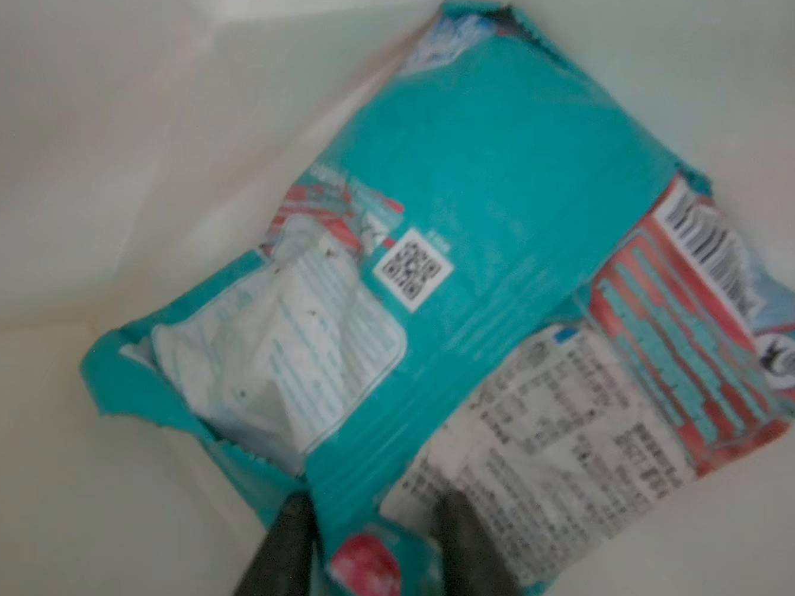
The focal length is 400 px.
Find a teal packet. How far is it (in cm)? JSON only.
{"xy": [472, 316], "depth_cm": 8.6}
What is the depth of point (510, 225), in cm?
8.8
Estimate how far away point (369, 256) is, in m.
0.095
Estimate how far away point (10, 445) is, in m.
0.116
